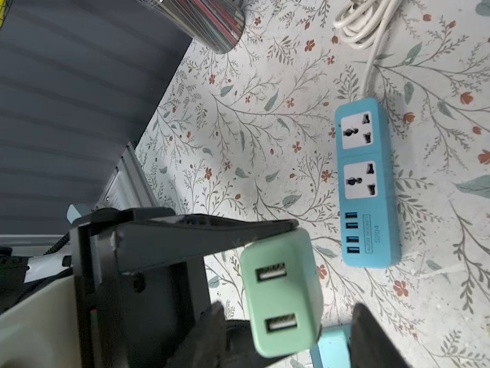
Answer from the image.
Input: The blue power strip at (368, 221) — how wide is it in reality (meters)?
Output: 0.054m
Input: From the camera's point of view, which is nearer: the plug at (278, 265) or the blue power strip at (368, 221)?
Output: the plug
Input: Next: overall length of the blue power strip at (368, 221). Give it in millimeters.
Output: 157mm
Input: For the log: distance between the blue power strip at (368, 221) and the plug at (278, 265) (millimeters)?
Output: 182mm
